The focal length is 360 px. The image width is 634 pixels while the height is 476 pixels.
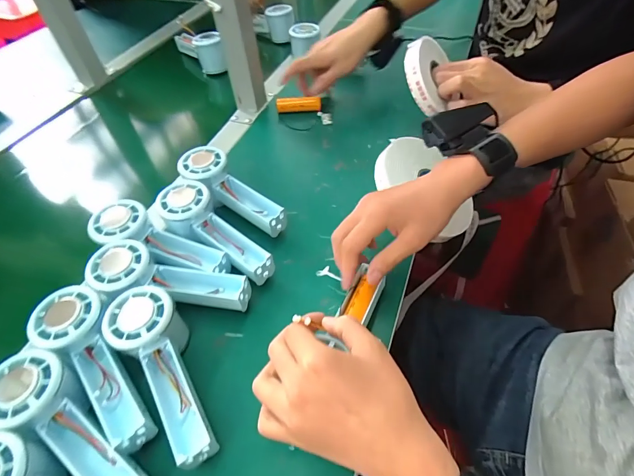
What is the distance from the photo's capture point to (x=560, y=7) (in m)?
0.492

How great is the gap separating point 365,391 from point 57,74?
128.1 centimetres

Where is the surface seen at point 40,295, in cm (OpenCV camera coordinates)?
(-78.7, 16.1, 103.2)

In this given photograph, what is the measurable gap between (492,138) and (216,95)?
586mm

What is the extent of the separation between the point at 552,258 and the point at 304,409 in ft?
3.171

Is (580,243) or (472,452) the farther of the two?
(580,243)

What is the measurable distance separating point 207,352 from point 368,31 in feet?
1.594

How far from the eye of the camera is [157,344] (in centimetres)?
30.9

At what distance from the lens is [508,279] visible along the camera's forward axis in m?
0.992

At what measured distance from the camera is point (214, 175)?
426mm

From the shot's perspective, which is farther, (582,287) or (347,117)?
(582,287)

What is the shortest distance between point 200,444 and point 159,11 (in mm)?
1090

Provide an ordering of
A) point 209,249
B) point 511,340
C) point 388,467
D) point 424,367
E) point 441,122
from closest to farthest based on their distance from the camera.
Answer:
point 388,467, point 441,122, point 209,249, point 511,340, point 424,367

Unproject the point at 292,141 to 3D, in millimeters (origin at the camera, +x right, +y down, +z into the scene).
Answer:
(-37, -149, 547)

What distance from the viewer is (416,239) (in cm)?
31.5

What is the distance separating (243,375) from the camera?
1.108 ft

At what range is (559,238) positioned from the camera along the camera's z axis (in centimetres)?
93.6

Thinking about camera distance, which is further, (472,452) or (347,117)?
(347,117)

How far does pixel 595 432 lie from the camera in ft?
0.946

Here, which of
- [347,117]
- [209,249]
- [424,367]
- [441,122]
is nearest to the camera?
[441,122]

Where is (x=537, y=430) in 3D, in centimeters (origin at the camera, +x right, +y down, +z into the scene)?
(21.1, 18.3, 33.8)

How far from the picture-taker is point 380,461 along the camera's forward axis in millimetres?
220

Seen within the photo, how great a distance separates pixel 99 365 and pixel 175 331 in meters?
0.067
